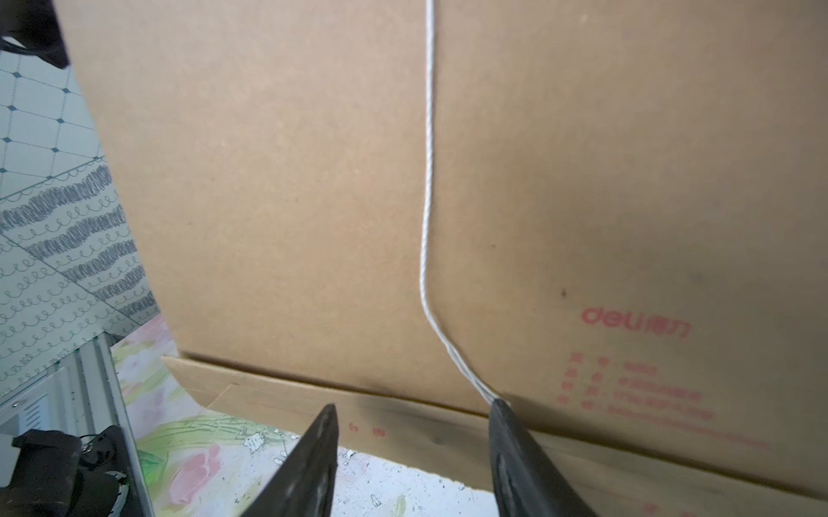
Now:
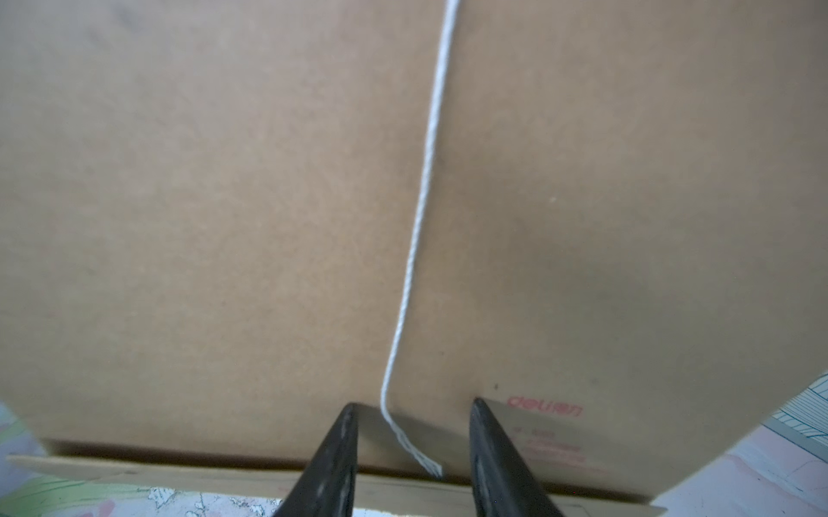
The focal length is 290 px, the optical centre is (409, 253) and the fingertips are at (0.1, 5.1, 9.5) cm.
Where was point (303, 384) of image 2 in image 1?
[362, 292]
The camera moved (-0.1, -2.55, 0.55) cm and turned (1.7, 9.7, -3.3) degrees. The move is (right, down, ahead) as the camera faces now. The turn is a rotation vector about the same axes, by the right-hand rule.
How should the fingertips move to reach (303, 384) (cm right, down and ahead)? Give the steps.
Same point in image 1: (362, 292)
Lens distortion: small
Without the rotation = (362, 292) rotated by (-1.7, -9.7, 3.3) degrees = (307, 298)
Disparity in y = 298 - 384 = -86 px
Pixels from centre = 298 - 253 = 45 px
Depth = (focal length * move down - pixels from centre * move ahead) / disparity = (290 * (-2.55) - 45 * 0.55) / (-86) = (-739.5 - 24.75) / (-86) = -764.25 / (-86) = 8.9 cm
Right of the camera: about -3.3 cm
Down from the camera: about 3.8 cm
From the fingertips = (right, down, depth) - fingertips = (-3.3, 3.8, 8.9) - (0.1, 5.1, 9.5) = (-3.4, -1.3, -0.6) cm
If I closed now, would that point be between the fingertips? maybe
